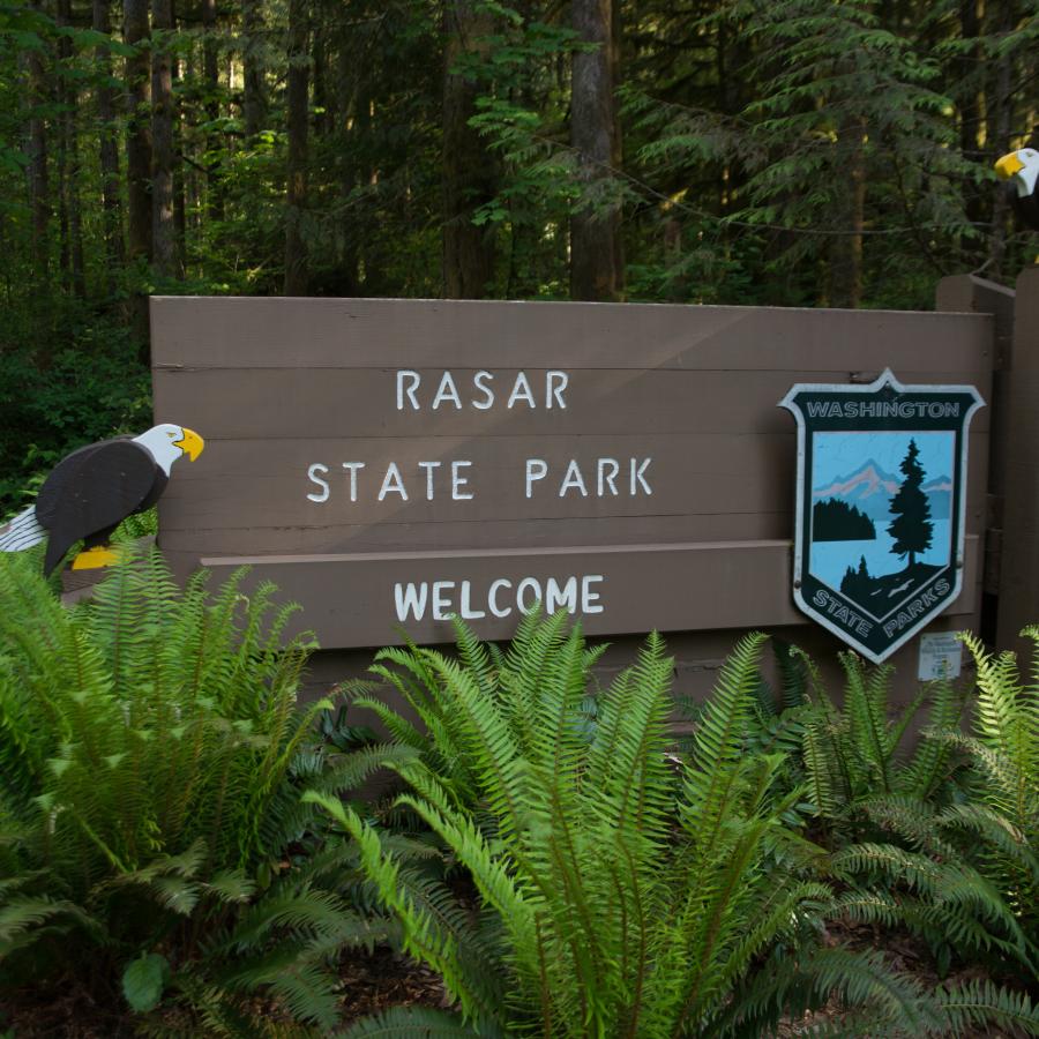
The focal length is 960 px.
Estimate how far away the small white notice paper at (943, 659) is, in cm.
350.4
